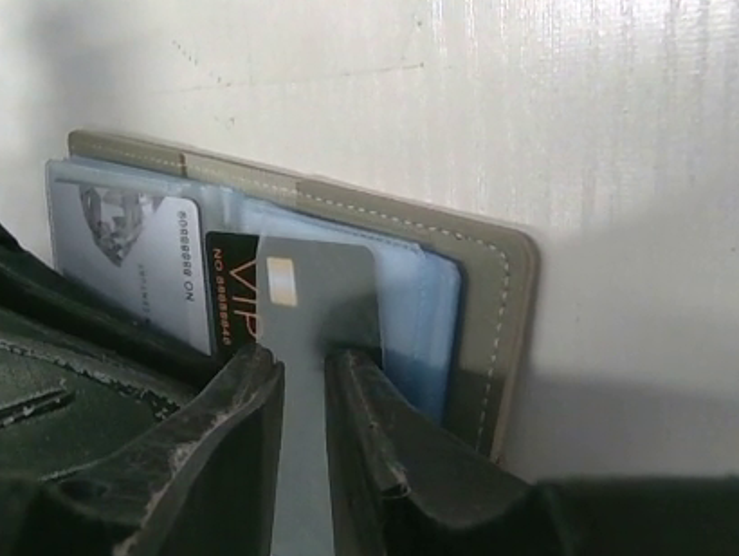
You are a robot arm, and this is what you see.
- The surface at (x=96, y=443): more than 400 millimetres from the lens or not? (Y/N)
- N
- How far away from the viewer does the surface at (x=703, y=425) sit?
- Roughly 110 millimetres
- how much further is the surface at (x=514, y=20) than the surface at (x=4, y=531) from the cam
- Roughly 85 millimetres
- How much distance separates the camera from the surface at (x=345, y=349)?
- Roughly 147 millimetres
